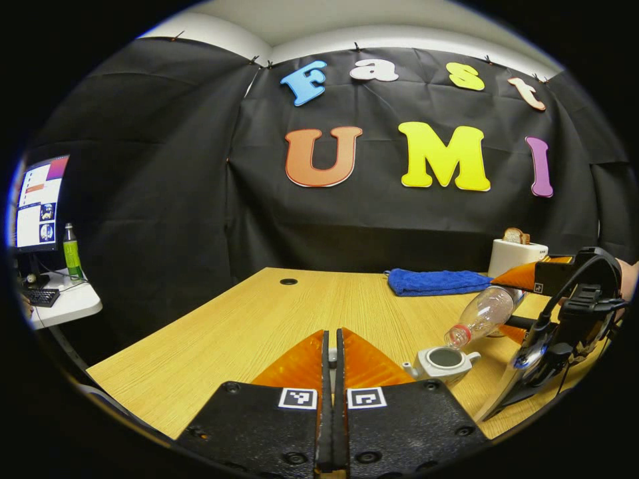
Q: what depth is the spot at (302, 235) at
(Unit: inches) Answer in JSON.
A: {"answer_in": 31.5}
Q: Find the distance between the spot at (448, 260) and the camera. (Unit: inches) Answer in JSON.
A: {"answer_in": 26.2}
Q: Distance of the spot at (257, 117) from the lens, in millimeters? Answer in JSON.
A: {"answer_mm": 832}
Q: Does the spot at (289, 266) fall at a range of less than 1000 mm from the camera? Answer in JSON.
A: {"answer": true}
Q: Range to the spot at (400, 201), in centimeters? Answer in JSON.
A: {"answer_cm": 69.5}
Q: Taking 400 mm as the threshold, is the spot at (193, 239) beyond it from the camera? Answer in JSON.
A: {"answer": true}
